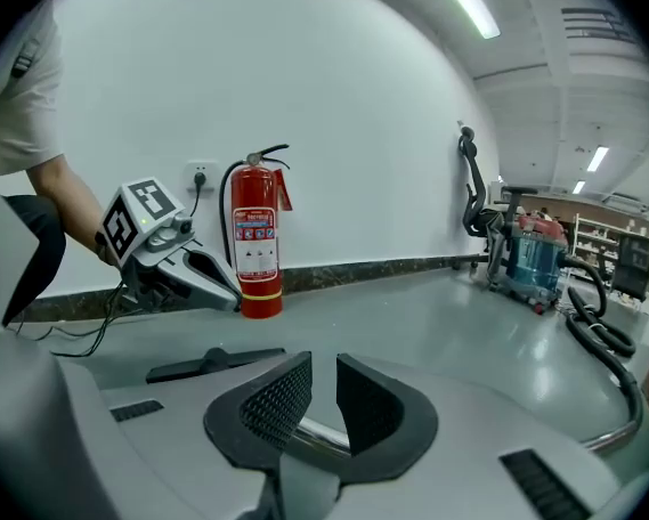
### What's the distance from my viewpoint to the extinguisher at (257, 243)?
0.430 meters

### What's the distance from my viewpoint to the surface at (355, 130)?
0.656 meters

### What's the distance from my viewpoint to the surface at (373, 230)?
0.812 meters

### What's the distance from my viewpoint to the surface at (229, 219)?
0.486 meters

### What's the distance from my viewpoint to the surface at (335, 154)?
0.639 meters

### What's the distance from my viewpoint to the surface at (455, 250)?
1.370 meters

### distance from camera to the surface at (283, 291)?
0.634 meters

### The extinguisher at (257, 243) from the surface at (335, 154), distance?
0.489 meters

